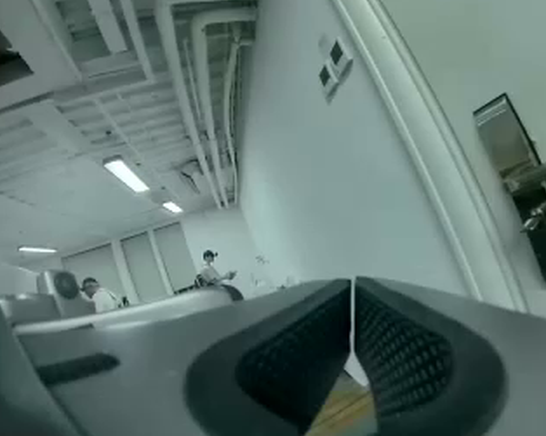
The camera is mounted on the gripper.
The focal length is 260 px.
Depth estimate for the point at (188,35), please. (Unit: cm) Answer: Approximately 129.3 centimetres.
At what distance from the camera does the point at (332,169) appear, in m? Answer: Approximately 0.926 metres.
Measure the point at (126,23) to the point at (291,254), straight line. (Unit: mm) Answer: Approximately 1912 millimetres.
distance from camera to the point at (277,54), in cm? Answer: Approximately 105.8 centimetres.
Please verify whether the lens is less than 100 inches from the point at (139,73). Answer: Yes.
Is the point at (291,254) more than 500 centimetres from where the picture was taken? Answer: No.
